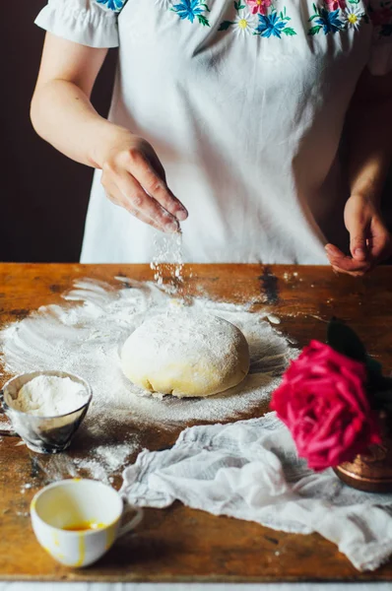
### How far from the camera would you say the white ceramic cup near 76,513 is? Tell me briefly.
The white ceramic cup near 76,513 is at a depth of 102.7 centimeters.

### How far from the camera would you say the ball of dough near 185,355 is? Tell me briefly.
The ball of dough near 185,355 is at a depth of 126.6 centimeters.

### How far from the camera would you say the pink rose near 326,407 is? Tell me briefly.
The pink rose near 326,407 is at a depth of 98.9 centimeters.

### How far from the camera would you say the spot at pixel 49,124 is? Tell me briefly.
The spot at pixel 49,124 is at a depth of 149.6 centimeters.

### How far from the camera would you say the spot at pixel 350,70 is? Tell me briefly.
The spot at pixel 350,70 is at a depth of 159.2 centimeters.

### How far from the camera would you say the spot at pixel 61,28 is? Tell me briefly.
The spot at pixel 61,28 is at a depth of 149.4 centimeters.

